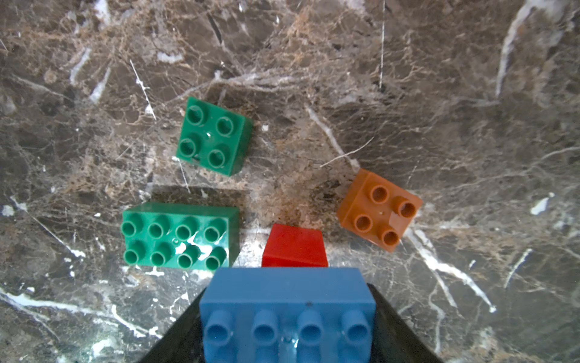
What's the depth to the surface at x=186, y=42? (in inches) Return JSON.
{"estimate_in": 4.7}
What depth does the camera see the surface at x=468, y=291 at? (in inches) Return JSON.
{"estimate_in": 5.3}
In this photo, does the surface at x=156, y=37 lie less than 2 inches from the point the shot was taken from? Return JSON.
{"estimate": false}
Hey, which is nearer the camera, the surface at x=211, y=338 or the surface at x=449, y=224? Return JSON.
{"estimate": "surface at x=211, y=338"}
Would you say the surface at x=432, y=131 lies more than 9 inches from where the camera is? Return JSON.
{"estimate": false}
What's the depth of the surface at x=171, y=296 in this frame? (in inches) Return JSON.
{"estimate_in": 5.8}
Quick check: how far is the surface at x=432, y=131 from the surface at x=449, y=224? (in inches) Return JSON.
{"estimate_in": 2.2}
